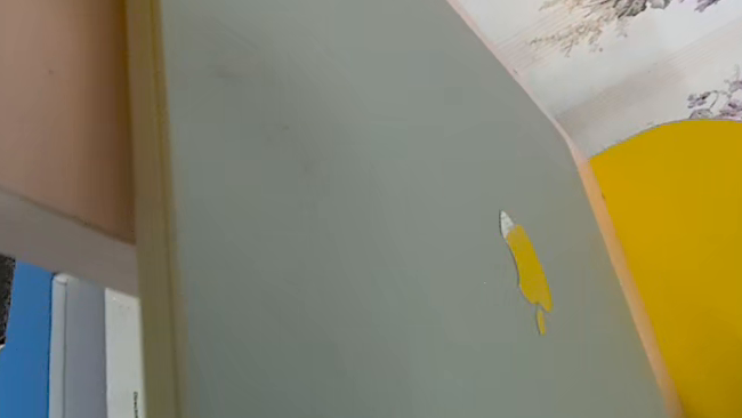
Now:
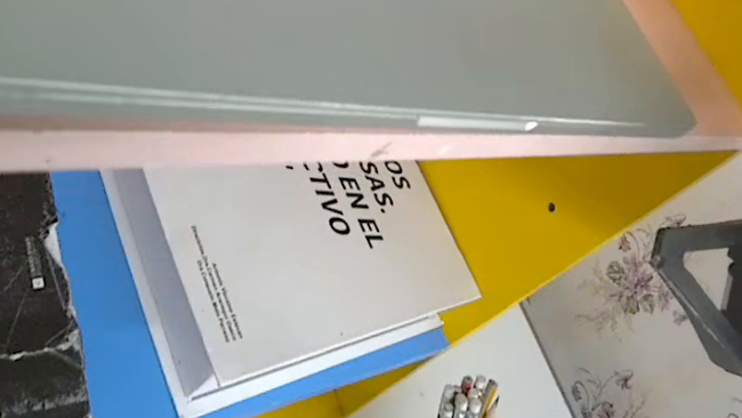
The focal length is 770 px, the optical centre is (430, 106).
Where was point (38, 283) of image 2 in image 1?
out of view
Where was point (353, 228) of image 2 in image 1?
out of view
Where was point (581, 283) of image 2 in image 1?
out of view
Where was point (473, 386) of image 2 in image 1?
out of view
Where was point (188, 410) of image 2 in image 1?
out of view
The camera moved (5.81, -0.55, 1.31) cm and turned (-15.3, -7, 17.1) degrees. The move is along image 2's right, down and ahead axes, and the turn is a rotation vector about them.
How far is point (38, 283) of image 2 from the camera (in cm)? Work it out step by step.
Match in image 1: out of view, so can't triangulate
Depth by eye ≈ 36.7 cm
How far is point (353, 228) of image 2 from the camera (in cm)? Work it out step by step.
Match in image 1: out of view, so can't triangulate
Depth by eye ≈ 49.7 cm
